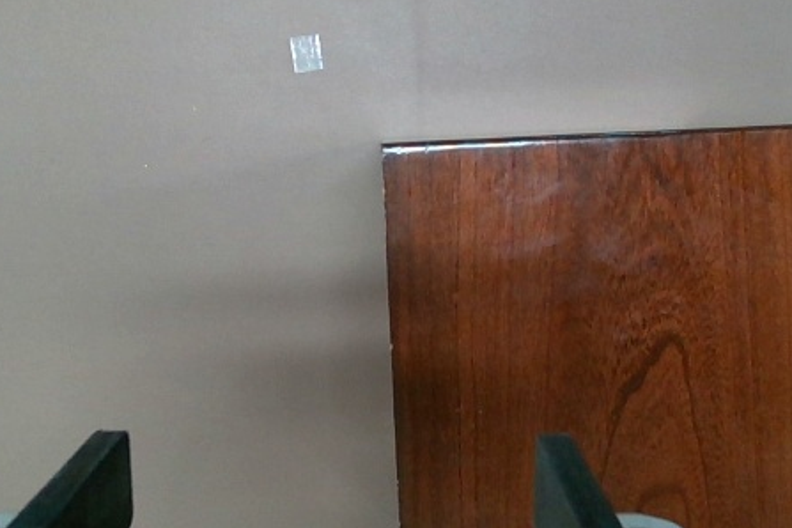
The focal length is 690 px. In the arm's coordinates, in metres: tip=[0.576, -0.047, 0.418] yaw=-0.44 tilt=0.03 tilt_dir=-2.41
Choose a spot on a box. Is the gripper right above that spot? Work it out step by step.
Box: pixel (621, 367)
Where the gripper would land: (371, 212)
Error right in the picture: about 0.144 m
Error up in the picture: about -0.061 m
Picture right, in the arm's axes = (cos(yaw), sin(yaw)) = (cos(-0.44), sin(-0.44)) = (0.905, -0.426)
Picture up, in the arm's axes = (-sin(yaw), cos(yaw)) = (0.426, 0.905)
Move = error right * picture right + error up * picture up = 0.144 * (0.905, -0.426) + (-0.061) * (0.426, 0.905) = (0.104, -0.117) m
New position = tip + move = (0.576, -0.047) + (0.104, -0.117) = (0.680, -0.164) m
Length of the move = sqrt(0.104^2 + (-0.117)^2) = 0.157 m
Lined up (within 0.02 m)? 0.157 >= 0.02, so no
